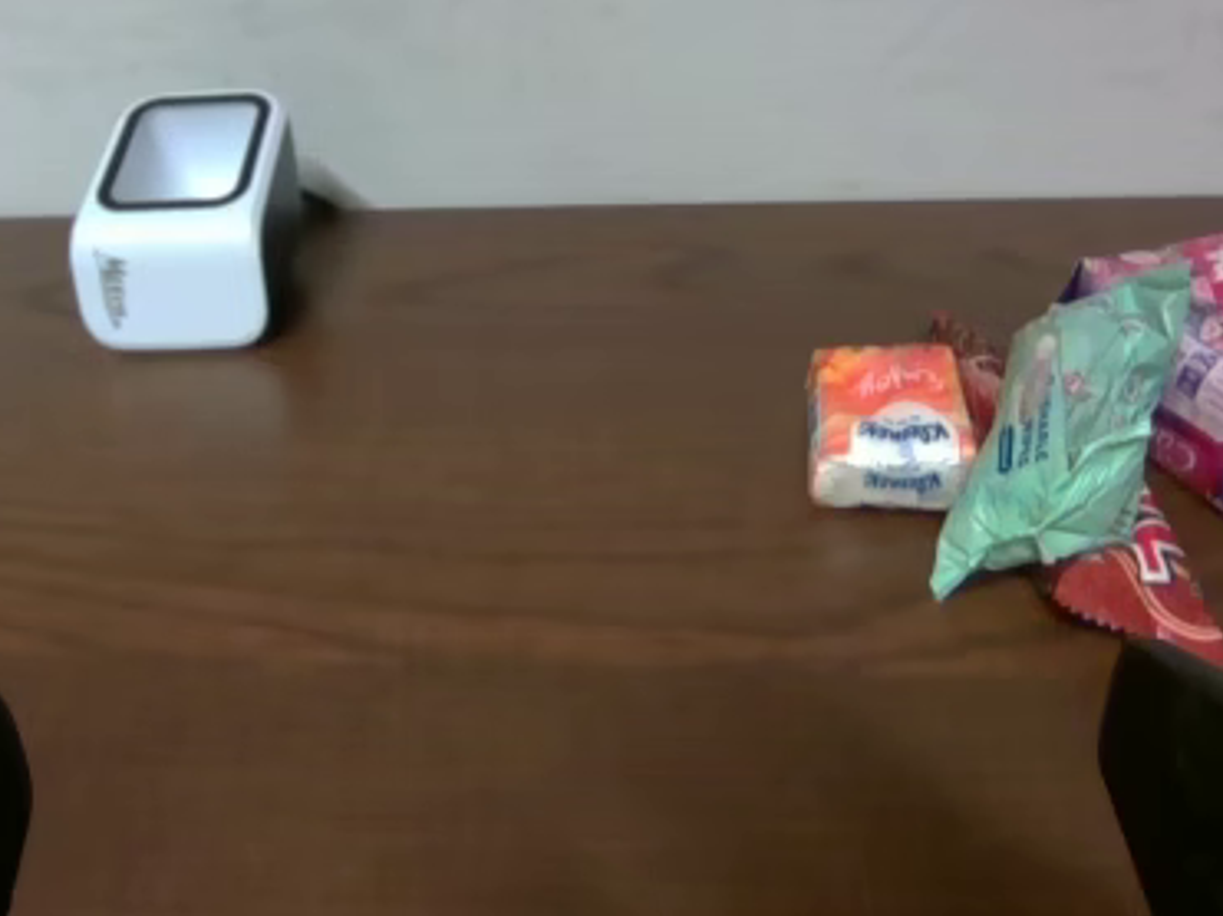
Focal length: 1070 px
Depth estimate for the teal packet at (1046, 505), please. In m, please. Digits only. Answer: 0.311
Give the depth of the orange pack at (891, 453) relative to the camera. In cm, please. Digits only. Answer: 36.1
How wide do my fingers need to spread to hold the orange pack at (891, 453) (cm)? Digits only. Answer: 5.1
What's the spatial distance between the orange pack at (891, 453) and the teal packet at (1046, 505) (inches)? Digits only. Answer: 2.3
